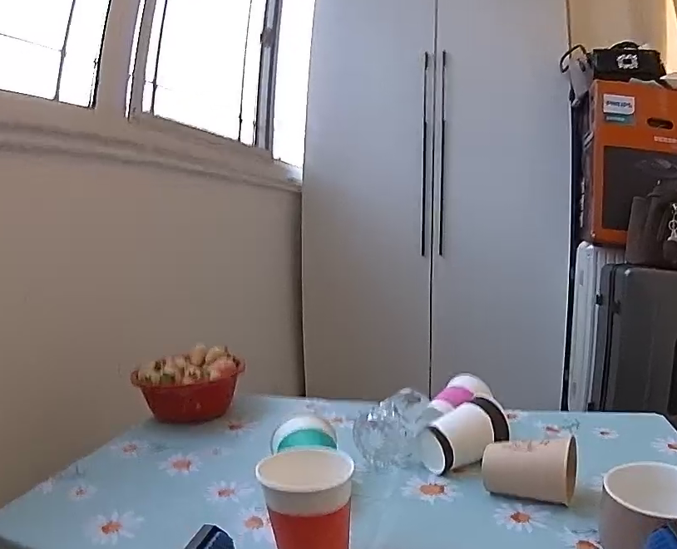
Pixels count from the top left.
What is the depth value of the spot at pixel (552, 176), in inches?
68.0 inches.
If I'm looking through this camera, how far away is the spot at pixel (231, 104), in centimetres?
163.9 centimetres.
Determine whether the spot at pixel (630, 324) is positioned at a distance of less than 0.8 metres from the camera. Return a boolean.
False
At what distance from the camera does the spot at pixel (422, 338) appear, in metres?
1.901 metres.
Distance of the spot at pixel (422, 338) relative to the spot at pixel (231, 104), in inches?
43.5 inches.
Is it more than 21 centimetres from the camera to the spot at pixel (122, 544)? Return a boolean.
True
